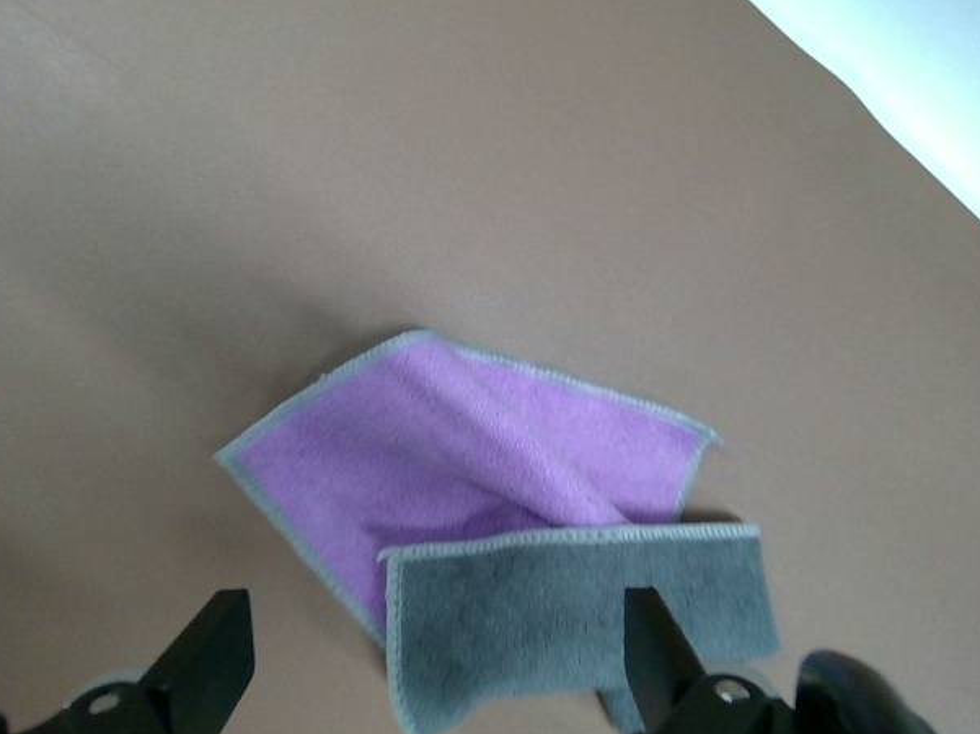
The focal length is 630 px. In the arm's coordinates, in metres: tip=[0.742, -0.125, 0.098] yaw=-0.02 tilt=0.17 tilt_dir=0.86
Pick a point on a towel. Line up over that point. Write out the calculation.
Towel: pixel (493, 508)
Going straight down, the gripper lands at: (427, 512)
Offset right in the picture ≈ 0.026 m
Offset up in the picture ≈ 0.003 m
Picture right, in the arm's axes = (cos(yaw), sin(yaw)) = (cos(-0.02), sin(-0.02)) = (1.000, -0.020)
Picture up, in the arm's axes = (-sin(yaw), cos(yaw)) = (0.020, 1.000)
Move = offset right * picture right + offset up * picture up = 0.026 * (1.000, -0.020) + 0.003 * (0.020, 1.000) = (0.026, 0.002) m
Goal = tip + move = (0.742, -0.125) + (0.026, 0.002) = (0.768, -0.123) m
Length of the move = sqrt(0.026^2 + 0.002^2) = 0.026 m
Lined up already (within 0.02 m)? 0.026 >= 0.02, so no
